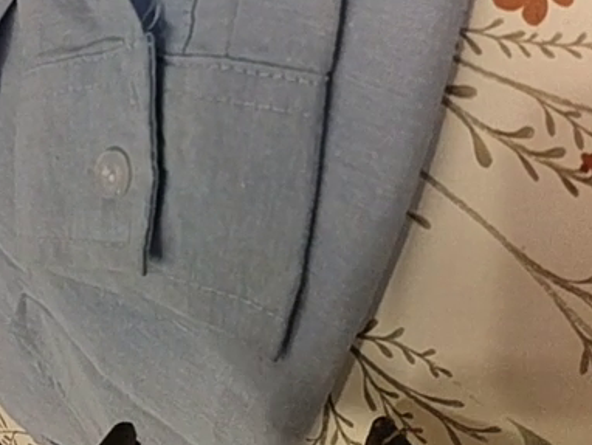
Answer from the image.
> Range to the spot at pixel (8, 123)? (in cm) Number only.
15.3
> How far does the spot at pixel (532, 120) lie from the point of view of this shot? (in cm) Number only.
8.4
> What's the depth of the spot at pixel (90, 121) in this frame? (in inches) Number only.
4.8
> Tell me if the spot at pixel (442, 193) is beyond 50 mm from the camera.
yes
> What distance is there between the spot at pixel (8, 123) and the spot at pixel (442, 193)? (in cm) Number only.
13.6
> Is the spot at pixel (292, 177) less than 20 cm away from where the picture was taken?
yes
